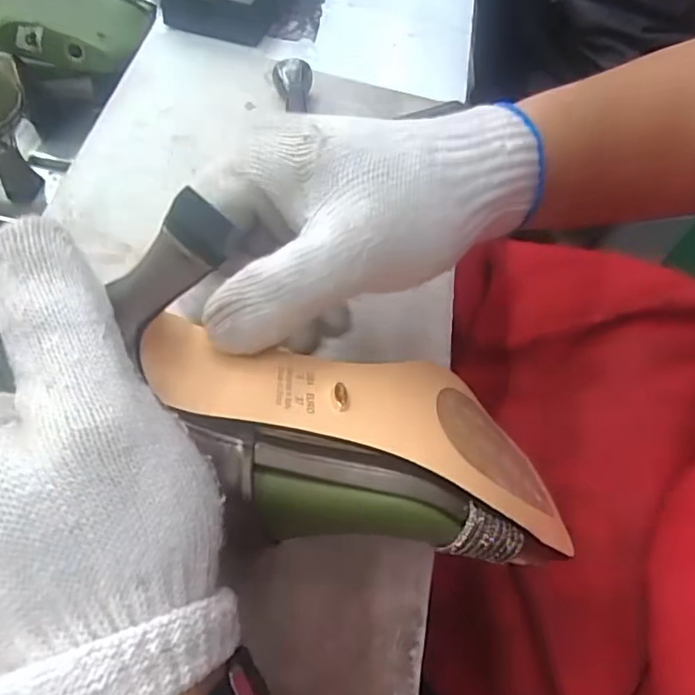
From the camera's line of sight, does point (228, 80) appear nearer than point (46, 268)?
No

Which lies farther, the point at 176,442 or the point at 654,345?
the point at 654,345

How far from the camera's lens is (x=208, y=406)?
0.18 meters

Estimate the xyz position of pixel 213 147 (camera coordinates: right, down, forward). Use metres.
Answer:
(-0.090, -0.134, 0.370)

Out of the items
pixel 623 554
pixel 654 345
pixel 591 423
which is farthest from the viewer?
pixel 654 345

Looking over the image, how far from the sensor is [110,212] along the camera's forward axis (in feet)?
1.11

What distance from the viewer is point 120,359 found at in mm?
156

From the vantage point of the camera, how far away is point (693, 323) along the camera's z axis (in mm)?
451

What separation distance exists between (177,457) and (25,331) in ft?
0.17

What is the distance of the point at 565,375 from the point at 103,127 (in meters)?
0.38

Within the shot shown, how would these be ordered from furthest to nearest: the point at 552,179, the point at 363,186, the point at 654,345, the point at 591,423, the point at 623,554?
the point at 654,345, the point at 591,423, the point at 623,554, the point at 552,179, the point at 363,186

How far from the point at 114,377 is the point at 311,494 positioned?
79 mm

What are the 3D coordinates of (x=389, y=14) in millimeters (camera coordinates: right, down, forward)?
(35, -286, 469)

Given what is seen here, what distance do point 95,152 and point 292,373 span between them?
0.827 feet

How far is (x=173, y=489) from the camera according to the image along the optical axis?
0.493 ft

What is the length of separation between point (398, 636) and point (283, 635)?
49 millimetres

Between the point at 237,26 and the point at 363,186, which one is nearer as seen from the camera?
the point at 363,186

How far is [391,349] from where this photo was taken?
1.022 ft

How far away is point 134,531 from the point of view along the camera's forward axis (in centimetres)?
14.3

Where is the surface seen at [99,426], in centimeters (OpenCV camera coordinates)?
(-6.2, 1.9, 14.1)

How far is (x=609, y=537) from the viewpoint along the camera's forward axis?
33.7 centimetres

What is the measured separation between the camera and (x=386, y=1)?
0.48 metres

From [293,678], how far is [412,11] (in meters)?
0.49
